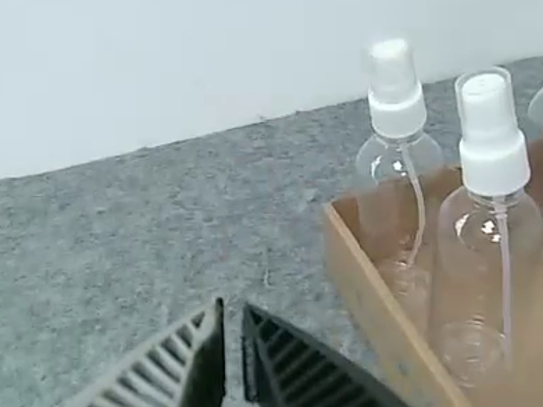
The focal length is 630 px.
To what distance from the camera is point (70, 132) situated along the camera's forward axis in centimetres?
49.2

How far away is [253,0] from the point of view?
45.7 centimetres

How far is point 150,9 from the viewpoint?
1.472 feet

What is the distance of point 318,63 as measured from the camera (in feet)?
1.628

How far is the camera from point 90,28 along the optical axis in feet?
1.468

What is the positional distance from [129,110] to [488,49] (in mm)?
299

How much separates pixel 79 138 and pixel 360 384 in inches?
17.18

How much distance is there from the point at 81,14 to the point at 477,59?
318mm

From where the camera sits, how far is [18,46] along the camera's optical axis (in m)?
0.446

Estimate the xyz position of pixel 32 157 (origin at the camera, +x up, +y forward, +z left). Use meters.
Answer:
(0.036, 0.500, 0.187)

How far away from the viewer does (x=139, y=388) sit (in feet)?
0.326

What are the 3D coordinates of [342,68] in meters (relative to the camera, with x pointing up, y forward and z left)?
(0.109, 0.505, -0.057)

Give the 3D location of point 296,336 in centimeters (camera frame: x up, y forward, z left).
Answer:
(-2.5, 11.5, -0.5)

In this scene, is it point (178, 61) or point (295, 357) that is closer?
point (295, 357)

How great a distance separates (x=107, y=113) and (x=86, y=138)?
0.027 meters

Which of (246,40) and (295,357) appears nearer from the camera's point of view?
(295,357)

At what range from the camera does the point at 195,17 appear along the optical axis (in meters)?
0.457

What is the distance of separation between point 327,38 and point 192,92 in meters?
0.112

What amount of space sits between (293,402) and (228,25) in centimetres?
40.2

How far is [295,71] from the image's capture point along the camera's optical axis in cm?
49.6
